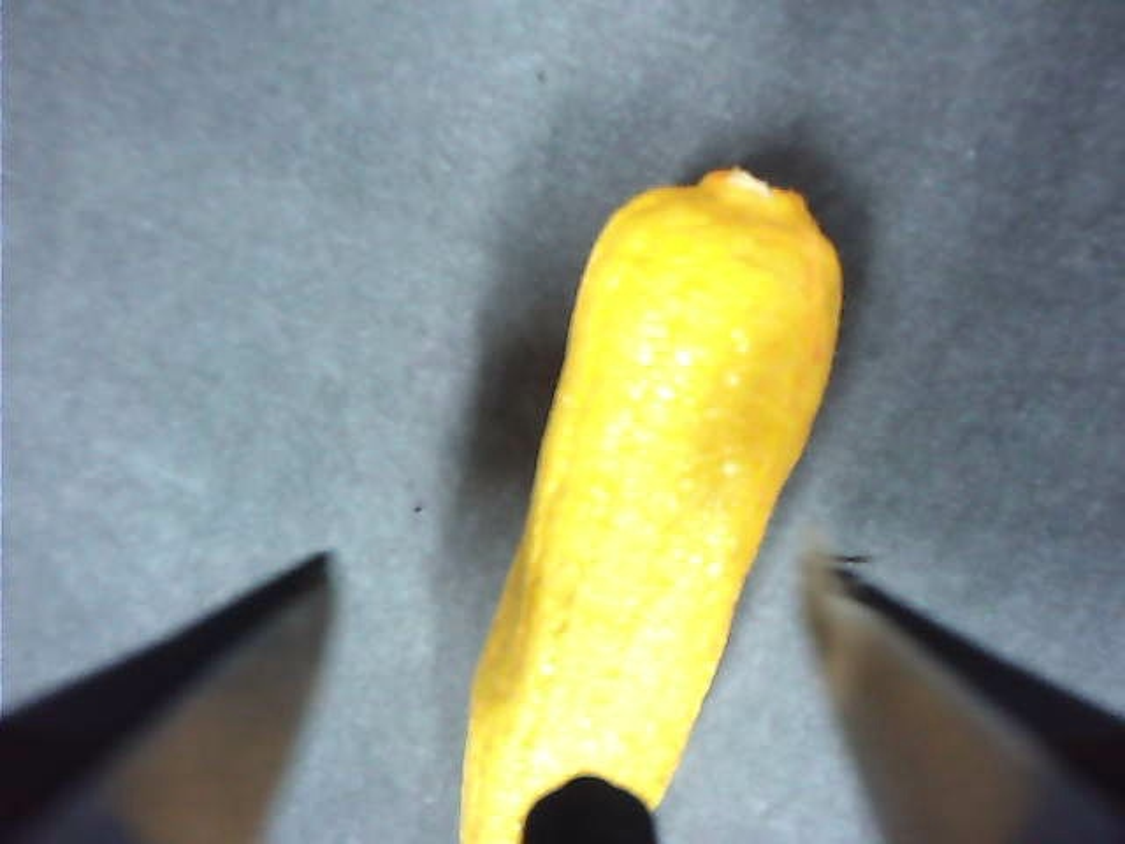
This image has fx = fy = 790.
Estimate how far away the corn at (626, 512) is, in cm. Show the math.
Physical size ≈ 3.7 cm
Edge pixels: (534, 488), (758, 548)
Size in the image = √((758 − 534)² + (548 − 488)²) = 232 px
Distance = focal length × physical size / size in the image = 790 × 3.7 / 232 = 12.6 cm
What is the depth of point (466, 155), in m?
0.143
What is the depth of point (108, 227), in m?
0.151
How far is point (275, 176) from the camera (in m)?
0.147
